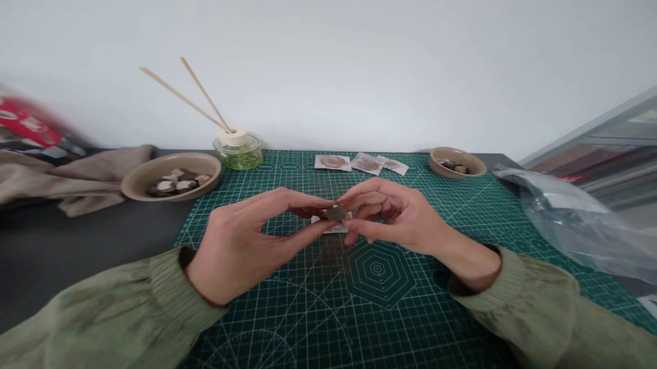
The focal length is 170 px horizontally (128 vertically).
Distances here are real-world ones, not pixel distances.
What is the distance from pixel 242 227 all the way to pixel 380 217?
16.3 cm

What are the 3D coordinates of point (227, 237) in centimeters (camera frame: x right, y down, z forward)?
(-7.0, 4.9, 12.0)

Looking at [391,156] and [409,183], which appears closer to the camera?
[409,183]

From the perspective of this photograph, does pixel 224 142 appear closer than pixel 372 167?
Yes

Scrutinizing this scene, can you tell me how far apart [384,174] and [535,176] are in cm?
32.8

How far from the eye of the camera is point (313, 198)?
0.15 metres

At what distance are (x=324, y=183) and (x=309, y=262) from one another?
16.5cm

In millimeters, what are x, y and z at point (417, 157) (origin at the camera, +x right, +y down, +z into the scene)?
(216, -87, 405)

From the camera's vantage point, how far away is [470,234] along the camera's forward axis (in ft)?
0.87

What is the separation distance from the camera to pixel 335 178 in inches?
12.71

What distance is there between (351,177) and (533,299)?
0.896 ft

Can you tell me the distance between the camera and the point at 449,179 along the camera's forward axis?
35.8cm

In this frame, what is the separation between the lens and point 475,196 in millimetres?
329

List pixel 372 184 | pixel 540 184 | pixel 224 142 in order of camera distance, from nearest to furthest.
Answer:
pixel 372 184 → pixel 224 142 → pixel 540 184

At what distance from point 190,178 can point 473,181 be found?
54.2cm

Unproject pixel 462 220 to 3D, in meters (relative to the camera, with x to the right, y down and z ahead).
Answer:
(0.228, 0.080, 0.284)

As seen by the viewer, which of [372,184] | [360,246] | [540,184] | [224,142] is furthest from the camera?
[540,184]

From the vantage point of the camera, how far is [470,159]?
1.164ft

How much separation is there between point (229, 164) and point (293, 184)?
123 mm

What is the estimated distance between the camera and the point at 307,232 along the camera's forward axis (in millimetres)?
161

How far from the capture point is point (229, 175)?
0.30 meters

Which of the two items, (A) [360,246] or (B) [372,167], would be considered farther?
(B) [372,167]

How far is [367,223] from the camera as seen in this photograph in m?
0.17
